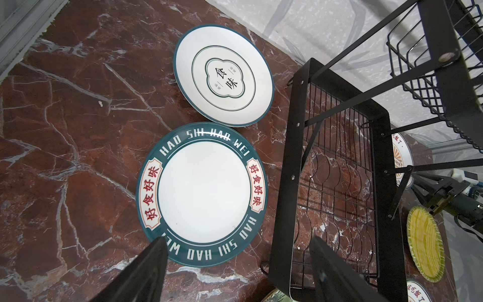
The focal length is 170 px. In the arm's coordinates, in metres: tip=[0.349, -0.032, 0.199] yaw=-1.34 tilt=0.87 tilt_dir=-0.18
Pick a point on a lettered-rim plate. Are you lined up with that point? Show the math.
Lettered-rim plate: at (188, 253)
Going straight down, the gripper lands at: (188, 222)
Error right in the picture ≈ 0.002 m
Error up in the picture ≈ -0.036 m
Picture right, in the arm's axes = (cos(yaw), sin(yaw)) = (cos(-1.34), sin(-1.34)) = (0.229, -0.973)
Picture up, in the arm's axes = (-sin(yaw), cos(yaw)) = (0.973, 0.229)
Move = error right * picture right + error up * picture up = 0.002 * (0.229, -0.973) + (-0.036) * (0.973, 0.229) = (-0.035, -0.010) m
Target = tip + move = (0.349, -0.032) + (-0.035, -0.010) = (0.314, -0.042) m
Distance to move = sqrt((-0.035)^2 + (-0.010)^2) = 0.036 m
Lined up (within 0.02 m)? 0.036 >= 0.02, so no
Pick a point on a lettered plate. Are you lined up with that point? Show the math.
Lettered plate: at (202, 197)
Going straight down, the gripper lands at: (188, 222)
Error right in the picture ≈ 0.017 m
Error up in the picture ≈ 0.033 m
Picture right, in the arm's axes = (cos(yaw), sin(yaw)) = (cos(-1.34), sin(-1.34)) = (0.229, -0.973)
Picture up, in the arm's axes = (-sin(yaw), cos(yaw)) = (0.973, 0.229)
Move = error right * picture right + error up * picture up = 0.017 * (0.229, -0.973) + 0.033 * (0.973, 0.229) = (0.036, -0.009) m
Target = tip + move = (0.349, -0.032) + (0.036, -0.009) = (0.385, -0.041) m
Distance to move = sqrt(0.036^2 + (-0.009)^2) = 0.037 m
Lined up (within 0.02 m)? 0.037 >= 0.02, so no
